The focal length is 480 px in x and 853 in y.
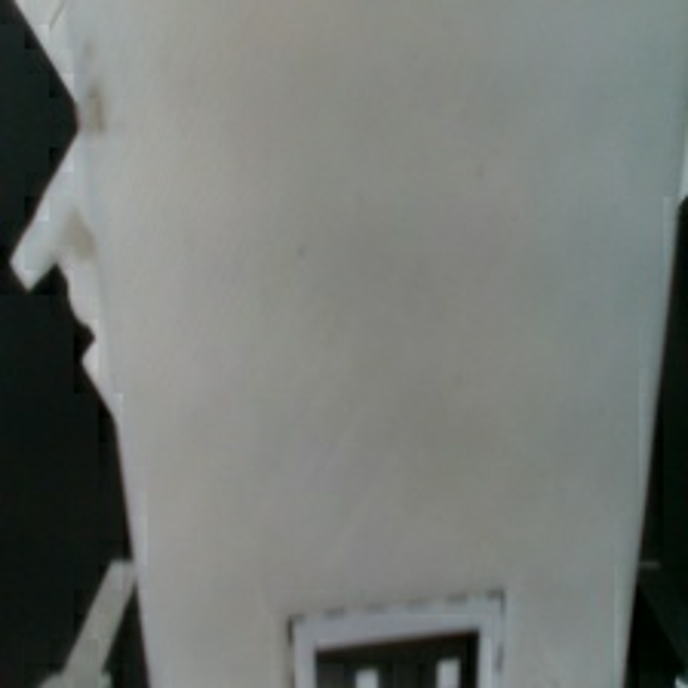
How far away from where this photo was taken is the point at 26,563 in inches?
9.65

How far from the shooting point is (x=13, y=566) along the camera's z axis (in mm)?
245

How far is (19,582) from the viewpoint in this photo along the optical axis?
24.6 cm

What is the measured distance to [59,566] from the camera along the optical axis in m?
0.245

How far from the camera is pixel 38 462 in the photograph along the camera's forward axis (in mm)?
234

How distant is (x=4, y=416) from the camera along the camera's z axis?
229 mm

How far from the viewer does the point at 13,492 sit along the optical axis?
23.7 cm
